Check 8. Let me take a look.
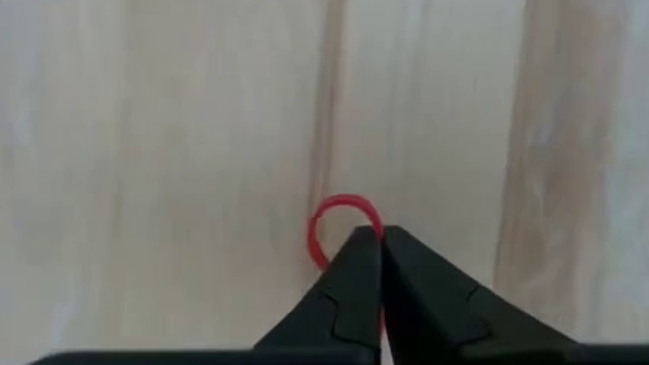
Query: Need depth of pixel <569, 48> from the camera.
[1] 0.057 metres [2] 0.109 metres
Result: [2] 0.109 metres
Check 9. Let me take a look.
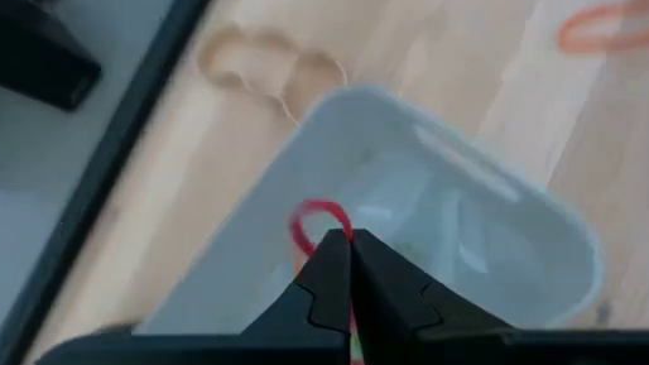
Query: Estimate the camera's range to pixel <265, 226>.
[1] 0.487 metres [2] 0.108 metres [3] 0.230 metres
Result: [3] 0.230 metres
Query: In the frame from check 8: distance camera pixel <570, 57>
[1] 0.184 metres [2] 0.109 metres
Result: [2] 0.109 metres
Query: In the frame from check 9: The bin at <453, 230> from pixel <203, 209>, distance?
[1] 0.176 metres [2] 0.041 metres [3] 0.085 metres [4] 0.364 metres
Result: [1] 0.176 metres
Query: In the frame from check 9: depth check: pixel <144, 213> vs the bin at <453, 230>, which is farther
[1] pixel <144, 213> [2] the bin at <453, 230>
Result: [1] pixel <144, 213>
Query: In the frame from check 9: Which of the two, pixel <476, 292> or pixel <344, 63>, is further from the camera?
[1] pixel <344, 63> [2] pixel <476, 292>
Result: [1] pixel <344, 63>
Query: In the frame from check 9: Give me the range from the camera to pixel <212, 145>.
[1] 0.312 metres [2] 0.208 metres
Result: [1] 0.312 metres
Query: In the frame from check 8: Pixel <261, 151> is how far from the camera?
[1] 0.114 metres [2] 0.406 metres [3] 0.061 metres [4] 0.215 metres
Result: [1] 0.114 metres
